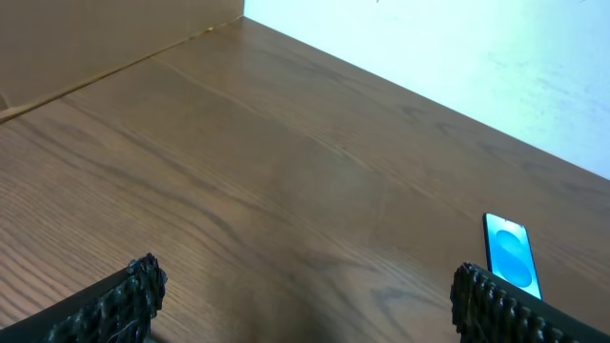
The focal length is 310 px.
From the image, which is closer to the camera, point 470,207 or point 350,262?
point 350,262

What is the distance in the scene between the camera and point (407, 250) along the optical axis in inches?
17.99

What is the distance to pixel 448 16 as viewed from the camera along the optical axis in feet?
2.177

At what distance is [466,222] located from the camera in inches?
20.58

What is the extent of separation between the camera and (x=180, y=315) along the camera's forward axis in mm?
334

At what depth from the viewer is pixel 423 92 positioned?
30.76 inches

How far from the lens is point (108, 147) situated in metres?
0.460

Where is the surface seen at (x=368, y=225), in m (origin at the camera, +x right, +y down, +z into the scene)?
(0.093, 0.081, 0.472)

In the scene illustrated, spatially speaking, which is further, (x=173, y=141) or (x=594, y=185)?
(x=594, y=185)

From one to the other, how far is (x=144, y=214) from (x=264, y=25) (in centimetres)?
65.2

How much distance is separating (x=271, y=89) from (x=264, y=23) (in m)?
0.309

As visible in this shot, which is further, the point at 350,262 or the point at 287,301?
the point at 350,262

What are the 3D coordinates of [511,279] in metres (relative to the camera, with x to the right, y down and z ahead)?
(0.303, 0.160, 0.455)

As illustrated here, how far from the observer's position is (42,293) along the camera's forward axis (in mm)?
319

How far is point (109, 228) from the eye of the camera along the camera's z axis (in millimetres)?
380

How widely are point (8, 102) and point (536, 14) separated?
0.926m

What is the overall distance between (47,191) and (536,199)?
0.818m
